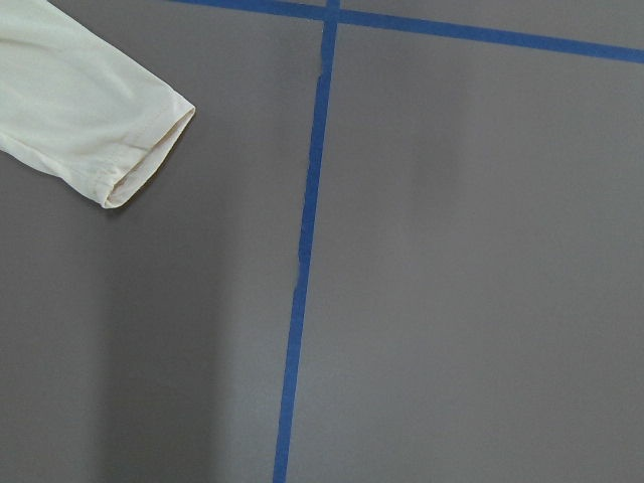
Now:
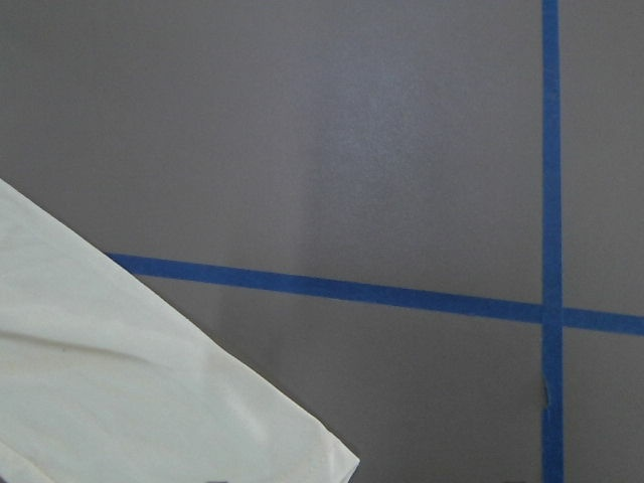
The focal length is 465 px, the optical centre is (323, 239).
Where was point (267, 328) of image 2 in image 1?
[128, 21]
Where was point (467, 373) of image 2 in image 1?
[270, 54]
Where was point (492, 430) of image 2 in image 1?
[283, 90]
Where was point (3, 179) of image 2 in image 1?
out of view
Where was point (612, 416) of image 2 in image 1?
[362, 81]
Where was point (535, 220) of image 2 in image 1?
out of view
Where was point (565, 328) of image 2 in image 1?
[339, 23]
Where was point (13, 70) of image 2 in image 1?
out of view
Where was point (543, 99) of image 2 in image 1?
out of view
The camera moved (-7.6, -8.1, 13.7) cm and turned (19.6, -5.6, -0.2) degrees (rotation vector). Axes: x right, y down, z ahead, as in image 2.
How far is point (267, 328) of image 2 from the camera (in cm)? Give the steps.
In image 1: (128, 21)
Lens distortion: small
Without the rotation = (128, 21) rotated by (-19.6, 5.6, 0.2) degrees = (195, 198)
Disparity in y = 198 − 328 = -130 px
Pixels from centre = 198 − 239 = -41 px
Depth = (focal length × move down − pixels from centre × move ahead) ÷ disparity = (465 × (-8.1) − (-41) × 13.7) ÷ (-130) = (-3766.5 − (-561.7)) ÷ (-130) = -3204.8 ÷ (-130) = 24.7 cm
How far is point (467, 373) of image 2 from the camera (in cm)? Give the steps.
In image 1: (270, 54)
Lens distortion: small
Without the rotation = (270, 54) rotated by (-19.6, 5.6, 0.2) degrees = (319, 223)
Disparity in y = 223 − 373 = -150 px
Pixels from centre = 223 − 239 = -16 px
Depth = (focal length × move down − pixels from centre × move ahead) ÷ disparity = (465 × (-8.1) − (-16) × 13.7) ÷ (-150) = (-3766.5 − (-219.2)) ÷ (-150) = -3547.3 ÷ (-150) = 23.6 cm
